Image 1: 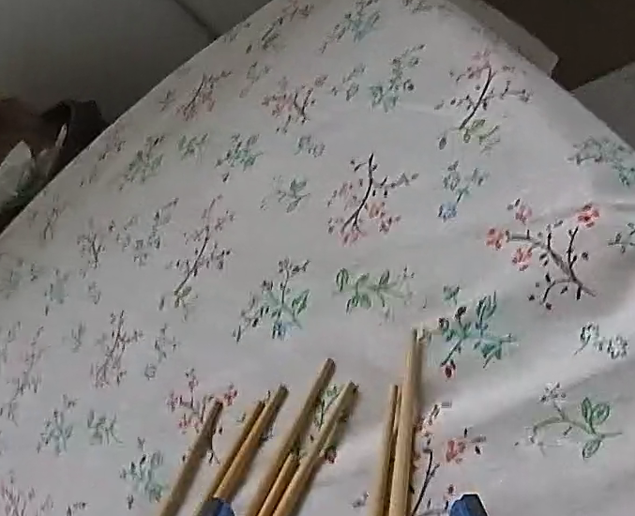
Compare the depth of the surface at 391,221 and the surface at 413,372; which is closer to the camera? surface at 413,372
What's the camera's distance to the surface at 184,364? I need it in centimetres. 33.5
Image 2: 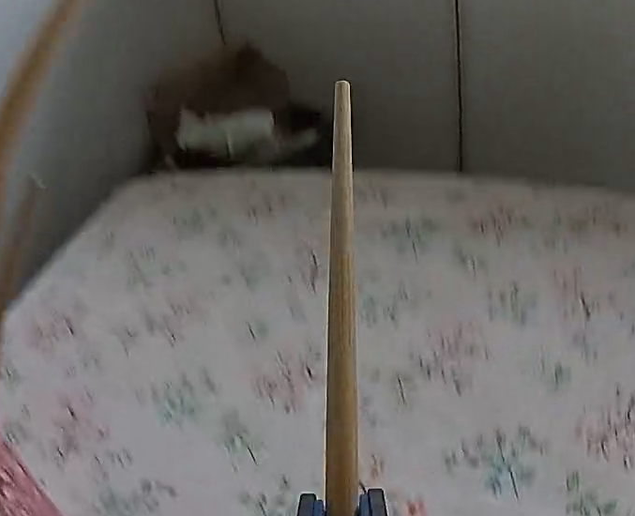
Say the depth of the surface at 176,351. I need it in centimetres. 39.3
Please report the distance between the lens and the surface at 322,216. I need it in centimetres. 50.7
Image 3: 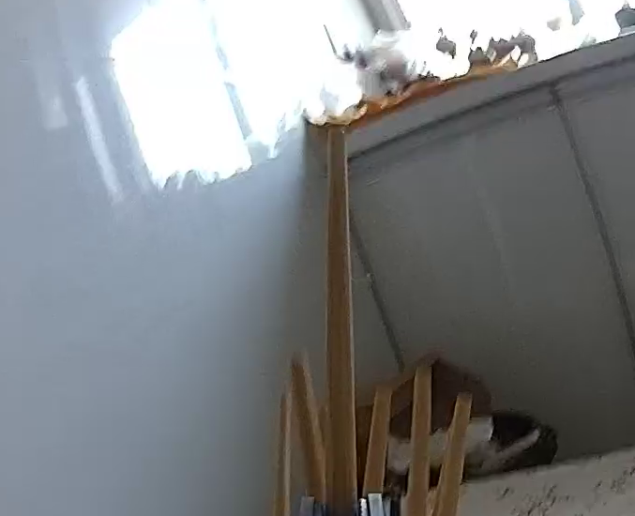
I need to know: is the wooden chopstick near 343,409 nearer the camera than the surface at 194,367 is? yes
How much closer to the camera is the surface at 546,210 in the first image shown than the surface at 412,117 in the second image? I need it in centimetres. 67.9
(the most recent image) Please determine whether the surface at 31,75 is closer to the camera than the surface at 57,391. no
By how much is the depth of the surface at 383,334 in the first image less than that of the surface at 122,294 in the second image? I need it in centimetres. 18.6
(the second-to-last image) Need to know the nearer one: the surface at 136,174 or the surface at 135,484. surface at 135,484
